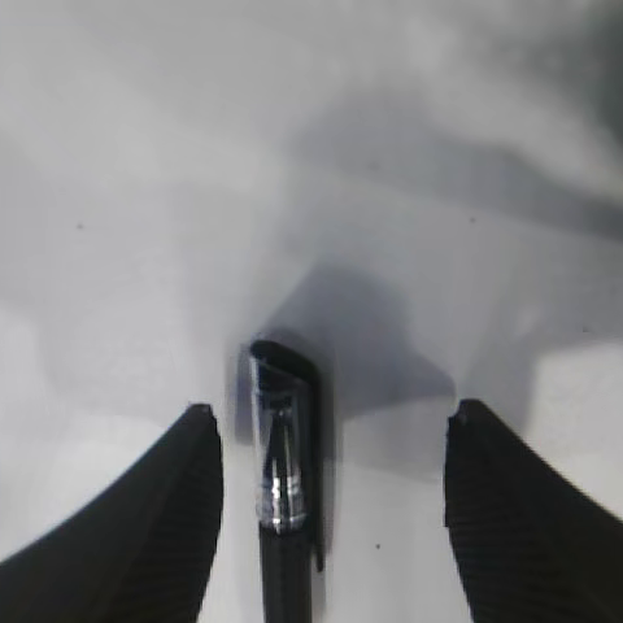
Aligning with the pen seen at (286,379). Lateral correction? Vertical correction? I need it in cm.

left by 0.8 / up by 0.9

